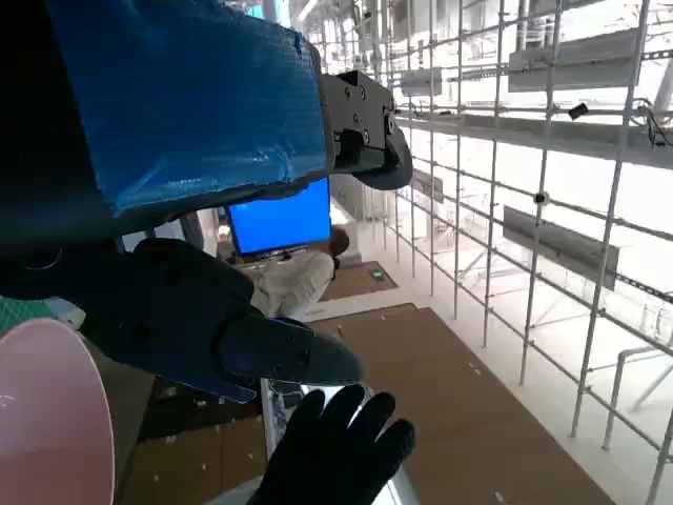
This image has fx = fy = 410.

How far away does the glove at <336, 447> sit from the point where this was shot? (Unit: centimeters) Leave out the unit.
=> 28.9
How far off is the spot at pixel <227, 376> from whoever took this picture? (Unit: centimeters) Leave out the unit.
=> 8.3
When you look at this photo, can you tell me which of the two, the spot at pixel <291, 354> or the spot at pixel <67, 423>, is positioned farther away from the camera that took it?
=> spot at pixel <67, 423>
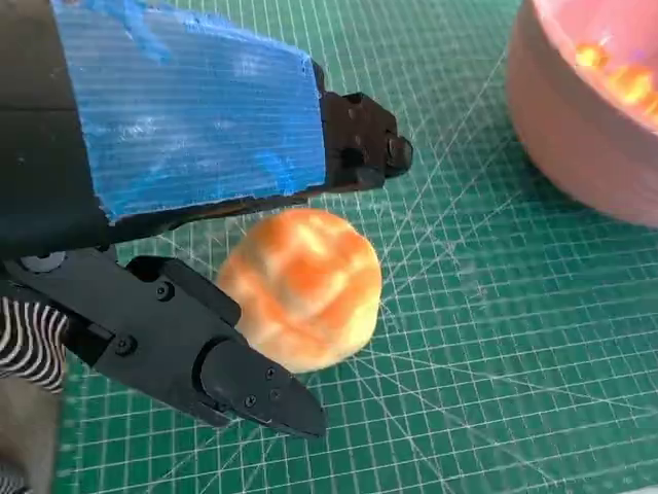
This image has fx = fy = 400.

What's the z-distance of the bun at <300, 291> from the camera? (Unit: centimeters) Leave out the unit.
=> 13.1
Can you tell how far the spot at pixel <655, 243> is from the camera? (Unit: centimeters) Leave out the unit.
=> 23.6
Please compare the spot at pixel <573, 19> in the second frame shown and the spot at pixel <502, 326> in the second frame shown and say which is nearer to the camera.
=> spot at pixel <502, 326> in the second frame shown
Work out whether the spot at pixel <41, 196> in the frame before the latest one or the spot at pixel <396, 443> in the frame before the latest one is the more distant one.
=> spot at pixel <396, 443> in the frame before the latest one
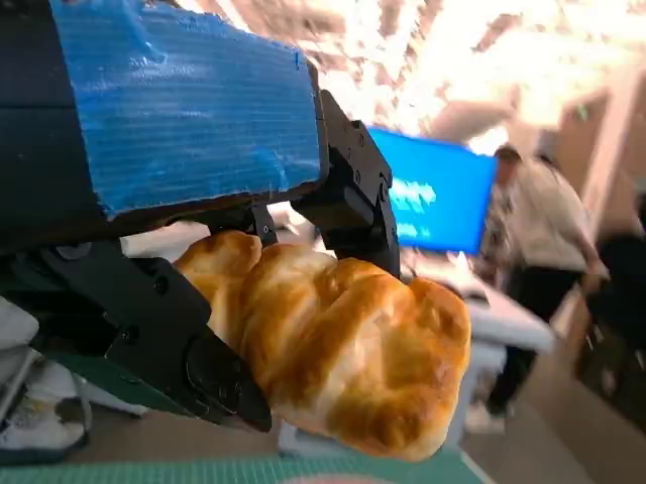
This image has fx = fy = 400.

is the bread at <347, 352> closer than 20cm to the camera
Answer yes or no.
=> Yes.
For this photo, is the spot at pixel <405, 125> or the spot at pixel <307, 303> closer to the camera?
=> spot at pixel <307, 303>
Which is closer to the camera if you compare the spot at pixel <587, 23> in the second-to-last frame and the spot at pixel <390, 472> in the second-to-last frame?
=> spot at pixel <390, 472> in the second-to-last frame
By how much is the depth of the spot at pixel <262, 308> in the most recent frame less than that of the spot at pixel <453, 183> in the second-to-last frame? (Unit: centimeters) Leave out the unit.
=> 13.2
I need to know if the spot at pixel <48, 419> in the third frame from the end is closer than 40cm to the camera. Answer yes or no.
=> Yes.
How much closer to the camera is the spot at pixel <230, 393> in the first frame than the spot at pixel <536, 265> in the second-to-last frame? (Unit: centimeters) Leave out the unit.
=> 13.5
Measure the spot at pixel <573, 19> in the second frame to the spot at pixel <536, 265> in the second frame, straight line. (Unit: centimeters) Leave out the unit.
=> 15.1
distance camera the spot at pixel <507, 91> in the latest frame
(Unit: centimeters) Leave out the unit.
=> 395.9
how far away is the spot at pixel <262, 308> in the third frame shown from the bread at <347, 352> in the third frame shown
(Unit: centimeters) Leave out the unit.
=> 2.5
